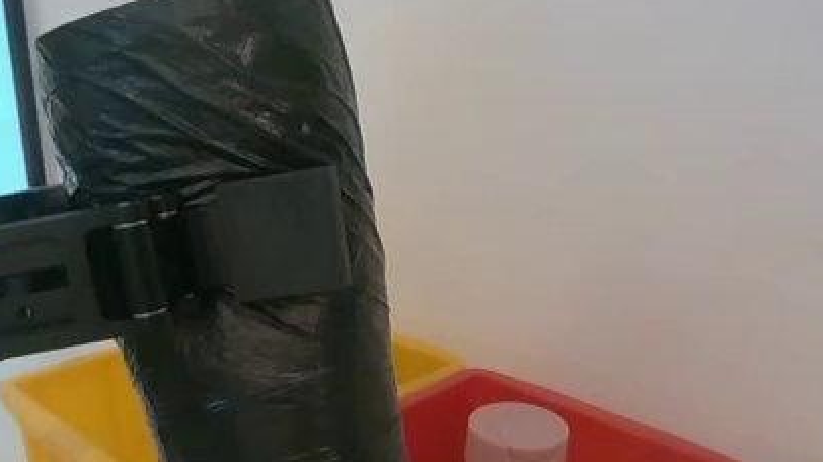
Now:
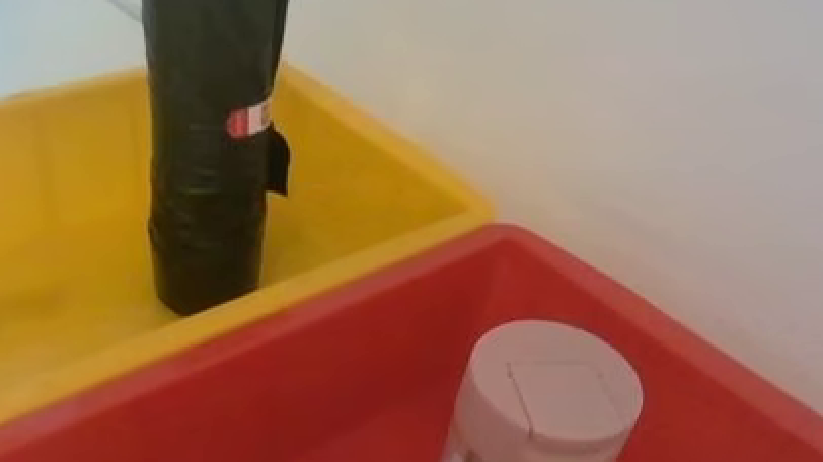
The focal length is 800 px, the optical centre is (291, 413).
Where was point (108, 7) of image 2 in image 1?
hidden
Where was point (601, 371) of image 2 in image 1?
[542, 419]
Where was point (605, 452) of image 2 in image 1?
[556, 457]
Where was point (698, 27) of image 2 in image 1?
[559, 247]
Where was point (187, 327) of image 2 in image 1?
hidden
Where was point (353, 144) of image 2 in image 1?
hidden
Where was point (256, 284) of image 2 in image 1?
hidden
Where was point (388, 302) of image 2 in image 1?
[412, 413]
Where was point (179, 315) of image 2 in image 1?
hidden
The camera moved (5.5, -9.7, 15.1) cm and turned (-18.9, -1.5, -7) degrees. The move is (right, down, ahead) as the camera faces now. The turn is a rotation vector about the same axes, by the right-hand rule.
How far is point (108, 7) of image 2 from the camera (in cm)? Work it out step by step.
Same point in image 1: hidden, so can't triangulate
Depth ≈ 56.9 cm
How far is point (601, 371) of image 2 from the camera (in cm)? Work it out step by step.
Same point in image 1: (542, 419)
Lens distortion: small
With the camera's turn undone = (542, 419) rotated by (18.9, 1.5, 7) degrees = (592, 180)
Shift in y = 180 - 371 = -191 px
Pixels from centre = 180 - 413 = -233 px
Depth = (focal length · move down - pixels from centre · move ahead) / shift = (800 · (-9.7) - (-233) · 15.1) / (-191) = (-7760 - (-3518.3)) / (-191) = -4241.7 / (-191) = 22.2 cm
